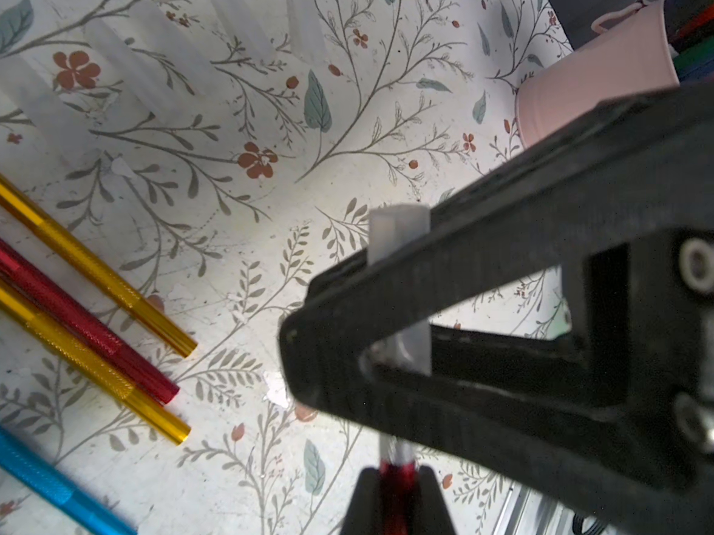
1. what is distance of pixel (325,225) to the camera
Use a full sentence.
Pixel (325,225) lies at roughly 21.7 cm from the camera.
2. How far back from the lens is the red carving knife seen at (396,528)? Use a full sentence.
The red carving knife seen at (396,528) appears at a camera distance of 8.2 cm.
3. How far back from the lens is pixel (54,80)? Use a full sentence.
The range from the camera to pixel (54,80) is 16.4 cm.
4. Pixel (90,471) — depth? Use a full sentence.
The distance from the camera to pixel (90,471) is 15.3 cm.
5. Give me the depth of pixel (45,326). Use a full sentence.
The estimated depth of pixel (45,326) from the camera is 14.6 cm.
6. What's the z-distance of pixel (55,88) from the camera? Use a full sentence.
The camera is separated from pixel (55,88) by 16.3 cm.
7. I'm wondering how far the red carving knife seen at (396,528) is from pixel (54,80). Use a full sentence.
The distance from pixel (54,80) to the red carving knife seen at (396,528) is 18.7 cm.
